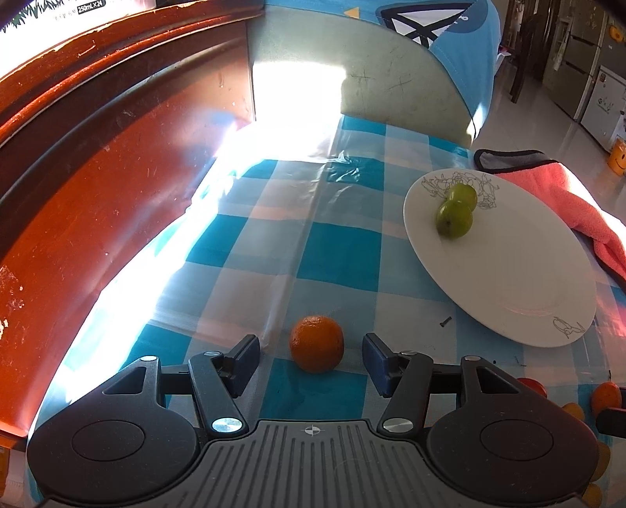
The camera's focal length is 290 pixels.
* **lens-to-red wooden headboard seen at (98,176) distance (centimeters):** 14.4
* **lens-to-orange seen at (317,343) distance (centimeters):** 14.4
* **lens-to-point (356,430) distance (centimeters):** 5.7
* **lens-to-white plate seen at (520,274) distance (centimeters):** 20.0
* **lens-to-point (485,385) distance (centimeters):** 7.9
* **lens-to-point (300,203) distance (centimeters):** 24.8
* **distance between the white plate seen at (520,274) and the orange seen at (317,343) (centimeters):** 18.3
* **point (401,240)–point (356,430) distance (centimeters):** 18.4
